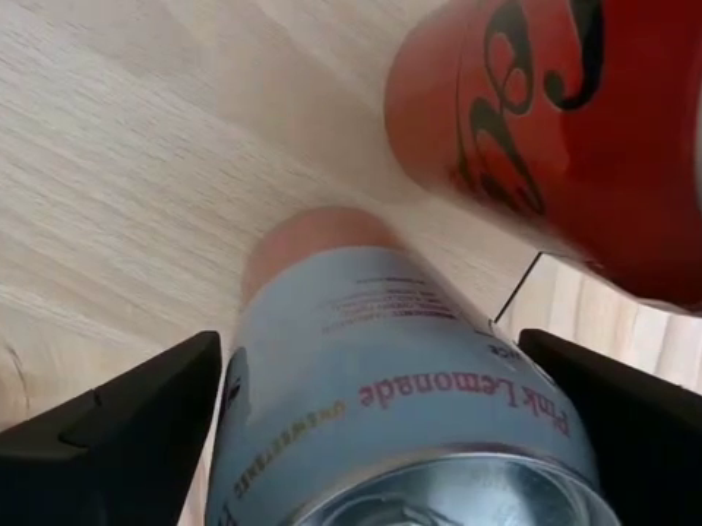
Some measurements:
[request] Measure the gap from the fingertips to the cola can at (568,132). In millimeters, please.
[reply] 62
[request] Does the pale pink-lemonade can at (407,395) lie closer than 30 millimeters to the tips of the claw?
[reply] no
